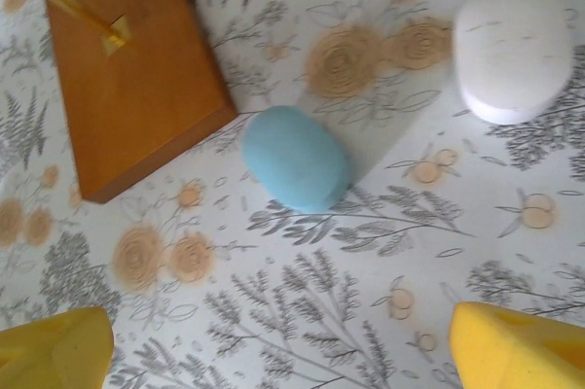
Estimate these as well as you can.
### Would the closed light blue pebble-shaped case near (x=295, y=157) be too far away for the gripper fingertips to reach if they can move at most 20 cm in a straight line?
nope

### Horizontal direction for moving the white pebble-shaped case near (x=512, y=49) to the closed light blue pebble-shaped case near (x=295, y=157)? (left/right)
left

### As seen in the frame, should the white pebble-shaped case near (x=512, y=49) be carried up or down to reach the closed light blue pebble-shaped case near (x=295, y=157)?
down

